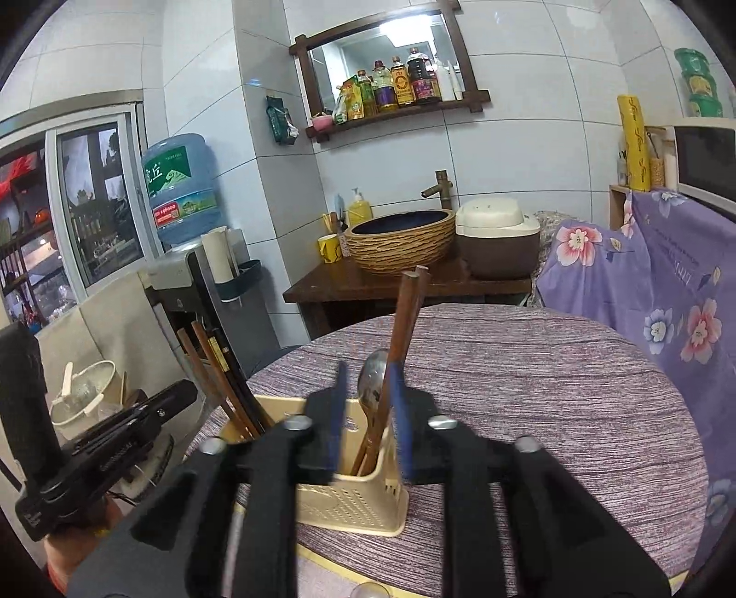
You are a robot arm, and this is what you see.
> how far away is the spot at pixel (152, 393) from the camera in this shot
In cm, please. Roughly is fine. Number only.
83
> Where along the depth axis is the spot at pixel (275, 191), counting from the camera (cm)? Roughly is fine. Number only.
92
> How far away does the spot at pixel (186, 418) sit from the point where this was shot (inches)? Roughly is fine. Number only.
37
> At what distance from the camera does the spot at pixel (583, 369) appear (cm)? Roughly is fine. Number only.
33
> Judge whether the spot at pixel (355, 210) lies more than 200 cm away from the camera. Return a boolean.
false
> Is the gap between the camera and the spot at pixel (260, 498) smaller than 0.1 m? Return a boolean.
true
